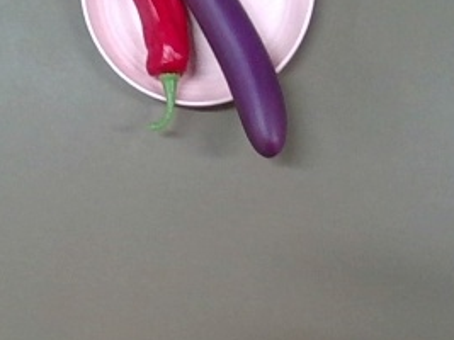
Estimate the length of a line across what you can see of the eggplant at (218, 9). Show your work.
True size ≈ 3.7 cm
Edges: (196, 21), (237, 0)
Apparent size = sqrt((237 - 196)^2 + (21 - 0)^2) = 46 px
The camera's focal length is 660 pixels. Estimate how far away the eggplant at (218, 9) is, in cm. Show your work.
Distance from the camera = focal length * true size / apparent size = 660 * 3.7 / 46 = 53.1 cm
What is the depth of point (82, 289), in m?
0.632
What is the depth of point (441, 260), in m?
0.614
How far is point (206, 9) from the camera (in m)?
0.529
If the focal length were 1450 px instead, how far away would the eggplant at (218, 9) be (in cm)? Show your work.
Distance from the camera = focal length * true size / apparent size = 1450 * 3.7 / 46 = 116.6 cm
